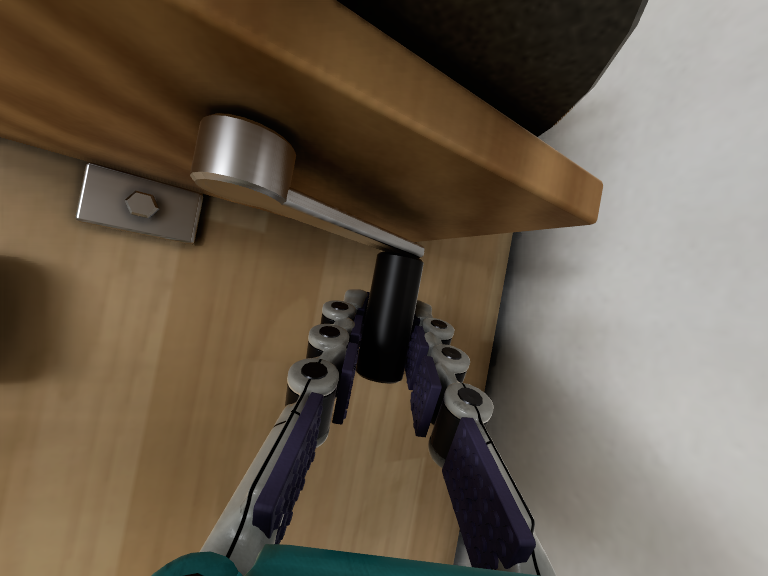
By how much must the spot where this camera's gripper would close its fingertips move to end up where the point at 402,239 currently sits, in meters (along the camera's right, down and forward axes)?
(0.007, -0.041, -0.022)

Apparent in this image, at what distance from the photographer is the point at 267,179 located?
0.075 m

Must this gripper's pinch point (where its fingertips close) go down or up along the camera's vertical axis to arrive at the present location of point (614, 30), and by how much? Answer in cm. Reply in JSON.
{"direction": "up", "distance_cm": 7.0}

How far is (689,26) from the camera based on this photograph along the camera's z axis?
217mm

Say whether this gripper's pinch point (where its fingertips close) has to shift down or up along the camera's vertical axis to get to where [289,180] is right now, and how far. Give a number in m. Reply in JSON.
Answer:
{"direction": "up", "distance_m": 0.050}

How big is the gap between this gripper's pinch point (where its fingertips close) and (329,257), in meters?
0.088

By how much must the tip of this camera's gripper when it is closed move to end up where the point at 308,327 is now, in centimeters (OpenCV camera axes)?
(-5.3, 0.7, 6.3)

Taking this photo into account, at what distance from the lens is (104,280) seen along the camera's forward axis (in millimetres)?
157

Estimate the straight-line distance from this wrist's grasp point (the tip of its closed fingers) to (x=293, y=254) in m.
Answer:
0.092

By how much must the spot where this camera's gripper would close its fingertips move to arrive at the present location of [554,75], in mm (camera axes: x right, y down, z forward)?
(40, -71, -77)

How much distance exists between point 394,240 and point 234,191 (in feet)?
0.202

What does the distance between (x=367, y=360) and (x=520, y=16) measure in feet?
0.378

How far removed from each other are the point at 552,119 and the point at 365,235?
2.63 inches

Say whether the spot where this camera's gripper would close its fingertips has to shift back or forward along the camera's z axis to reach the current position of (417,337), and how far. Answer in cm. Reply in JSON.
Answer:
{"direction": "back", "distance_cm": 2.2}

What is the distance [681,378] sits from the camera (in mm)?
190

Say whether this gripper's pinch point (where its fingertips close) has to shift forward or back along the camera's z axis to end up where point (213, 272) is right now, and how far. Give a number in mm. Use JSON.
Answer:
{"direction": "forward", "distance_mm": 32}

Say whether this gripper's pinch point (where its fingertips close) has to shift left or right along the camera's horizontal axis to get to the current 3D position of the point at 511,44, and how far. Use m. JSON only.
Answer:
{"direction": "right", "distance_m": 0.027}

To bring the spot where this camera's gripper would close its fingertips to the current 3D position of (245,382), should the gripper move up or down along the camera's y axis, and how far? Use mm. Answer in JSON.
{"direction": "down", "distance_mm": 40}

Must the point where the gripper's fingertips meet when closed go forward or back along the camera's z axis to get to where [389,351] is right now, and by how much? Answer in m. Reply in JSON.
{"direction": "back", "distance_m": 0.020}

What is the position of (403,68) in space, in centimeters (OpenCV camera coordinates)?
(0.4, -4.6, 6.4)
